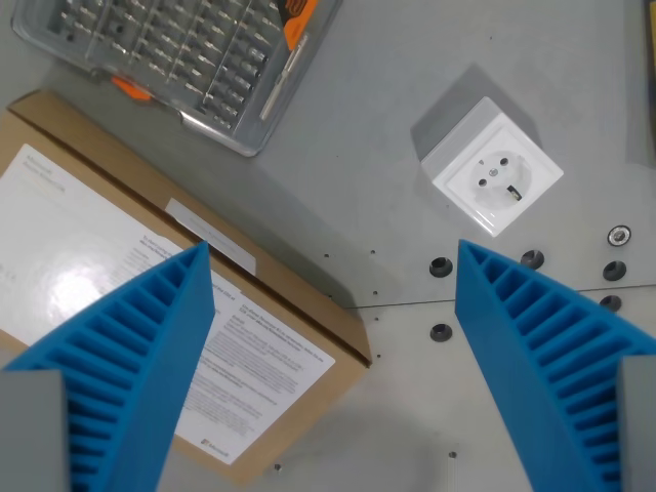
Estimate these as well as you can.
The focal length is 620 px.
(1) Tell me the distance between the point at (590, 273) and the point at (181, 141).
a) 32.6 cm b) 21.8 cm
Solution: a)
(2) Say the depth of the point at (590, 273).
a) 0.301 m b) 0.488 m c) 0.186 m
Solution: b)
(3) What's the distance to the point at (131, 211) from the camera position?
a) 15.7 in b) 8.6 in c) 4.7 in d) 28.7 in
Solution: a)
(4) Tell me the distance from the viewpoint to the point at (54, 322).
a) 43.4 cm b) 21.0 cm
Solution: a)
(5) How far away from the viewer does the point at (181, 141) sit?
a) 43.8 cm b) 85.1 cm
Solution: a)
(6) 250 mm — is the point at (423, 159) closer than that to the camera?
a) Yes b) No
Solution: b)
